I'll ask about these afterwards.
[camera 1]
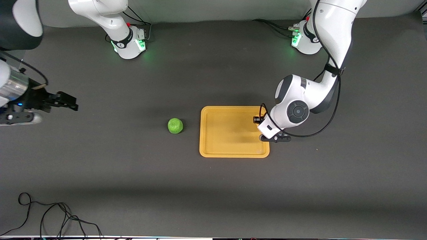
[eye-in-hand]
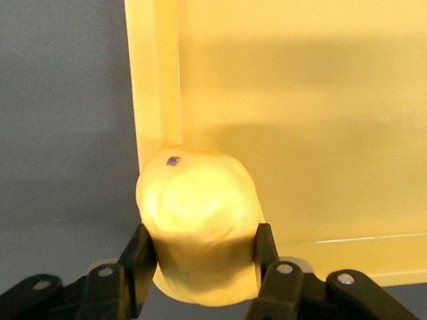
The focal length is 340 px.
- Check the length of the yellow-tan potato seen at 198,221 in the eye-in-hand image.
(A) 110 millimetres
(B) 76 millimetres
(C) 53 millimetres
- B
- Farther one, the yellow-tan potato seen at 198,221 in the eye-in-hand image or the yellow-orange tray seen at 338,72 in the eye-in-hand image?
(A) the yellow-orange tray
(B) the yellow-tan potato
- A
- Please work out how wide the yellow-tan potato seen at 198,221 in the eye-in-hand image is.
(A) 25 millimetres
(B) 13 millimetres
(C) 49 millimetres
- C
